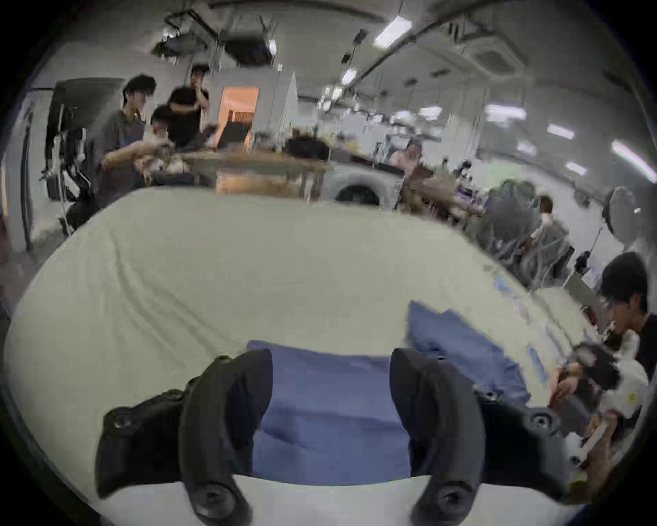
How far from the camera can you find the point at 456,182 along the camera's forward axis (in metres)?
1.350

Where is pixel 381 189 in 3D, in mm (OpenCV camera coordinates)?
(383, -535, 1318)

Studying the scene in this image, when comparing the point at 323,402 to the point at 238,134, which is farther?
the point at 238,134

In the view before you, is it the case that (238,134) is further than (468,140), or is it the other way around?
(468,140)

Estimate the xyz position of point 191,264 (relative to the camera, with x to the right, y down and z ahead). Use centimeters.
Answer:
(-29.7, 0.1, 35.6)

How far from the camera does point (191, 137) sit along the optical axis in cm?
144.4

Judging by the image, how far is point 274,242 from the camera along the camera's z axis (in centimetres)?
51.0

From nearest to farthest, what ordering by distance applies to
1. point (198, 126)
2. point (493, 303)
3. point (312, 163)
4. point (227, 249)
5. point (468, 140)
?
point (227, 249), point (493, 303), point (312, 163), point (198, 126), point (468, 140)

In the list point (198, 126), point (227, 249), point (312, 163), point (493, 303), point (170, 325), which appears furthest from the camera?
point (198, 126)

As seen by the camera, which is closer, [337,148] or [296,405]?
[296,405]

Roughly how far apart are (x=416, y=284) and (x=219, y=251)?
1.695 ft

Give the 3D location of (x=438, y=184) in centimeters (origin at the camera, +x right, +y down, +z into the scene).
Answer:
(91.2, -65.9, 138.0)

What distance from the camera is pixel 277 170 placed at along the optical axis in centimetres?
105.1

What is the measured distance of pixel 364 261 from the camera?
54.1cm

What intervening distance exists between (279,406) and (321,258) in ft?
1.191

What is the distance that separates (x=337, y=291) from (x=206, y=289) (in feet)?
0.854

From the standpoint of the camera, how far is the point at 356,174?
48.18 inches

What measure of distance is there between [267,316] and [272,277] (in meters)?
0.104

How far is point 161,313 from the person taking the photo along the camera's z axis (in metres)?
0.240

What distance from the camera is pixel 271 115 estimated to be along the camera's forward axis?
4375 millimetres

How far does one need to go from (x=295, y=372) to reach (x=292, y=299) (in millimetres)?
146

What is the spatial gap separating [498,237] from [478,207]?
2.373 ft

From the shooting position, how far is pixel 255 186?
1.412 metres
